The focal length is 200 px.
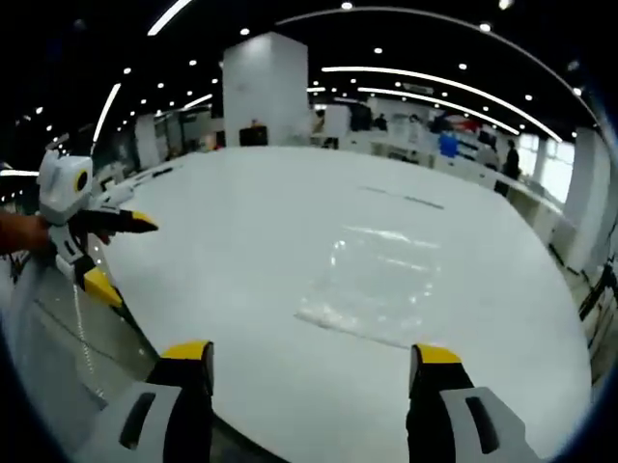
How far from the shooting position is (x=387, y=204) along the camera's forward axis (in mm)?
457

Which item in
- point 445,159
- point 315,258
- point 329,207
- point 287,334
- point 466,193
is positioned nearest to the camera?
point 287,334

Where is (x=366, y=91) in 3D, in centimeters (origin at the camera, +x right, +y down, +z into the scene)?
(132.2, -362.4, 362.4)

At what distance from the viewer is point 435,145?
1922 millimetres

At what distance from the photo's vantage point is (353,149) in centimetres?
215.7

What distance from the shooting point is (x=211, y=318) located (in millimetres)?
198

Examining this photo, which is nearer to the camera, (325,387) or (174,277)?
(325,387)

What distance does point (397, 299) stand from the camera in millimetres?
225

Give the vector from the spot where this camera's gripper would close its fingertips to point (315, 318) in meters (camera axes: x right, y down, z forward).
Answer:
(-0.006, 0.021, 0.078)

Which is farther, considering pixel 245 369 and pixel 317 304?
pixel 317 304

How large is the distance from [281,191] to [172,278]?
35.0cm

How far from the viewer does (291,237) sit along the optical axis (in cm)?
33.3

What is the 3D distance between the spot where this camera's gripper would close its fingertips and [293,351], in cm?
6.9

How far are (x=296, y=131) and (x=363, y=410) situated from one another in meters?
2.790

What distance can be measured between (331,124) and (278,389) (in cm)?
258.1

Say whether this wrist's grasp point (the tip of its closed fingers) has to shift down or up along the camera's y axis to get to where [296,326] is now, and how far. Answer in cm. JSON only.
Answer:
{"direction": "down", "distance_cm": 2.7}

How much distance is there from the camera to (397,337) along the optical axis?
18.3 centimetres

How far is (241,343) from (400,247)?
10.74 inches

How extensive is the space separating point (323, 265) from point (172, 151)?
5625mm

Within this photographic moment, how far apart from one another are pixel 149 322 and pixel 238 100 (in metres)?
3.030

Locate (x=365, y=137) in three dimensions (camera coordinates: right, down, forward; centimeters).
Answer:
(66.8, -130.7, 214.3)

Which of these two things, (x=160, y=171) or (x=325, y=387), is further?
(x=160, y=171)

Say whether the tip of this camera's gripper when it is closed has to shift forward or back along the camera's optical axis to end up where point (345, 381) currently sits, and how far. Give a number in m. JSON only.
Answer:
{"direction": "forward", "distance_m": 0.020}

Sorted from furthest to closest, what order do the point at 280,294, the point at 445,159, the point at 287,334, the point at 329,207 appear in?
the point at 445,159 → the point at 329,207 → the point at 280,294 → the point at 287,334

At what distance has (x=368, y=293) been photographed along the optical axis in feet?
0.770

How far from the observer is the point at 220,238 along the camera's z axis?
0.330m

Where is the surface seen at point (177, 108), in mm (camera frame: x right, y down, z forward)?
(-3327, -3461, 3435)
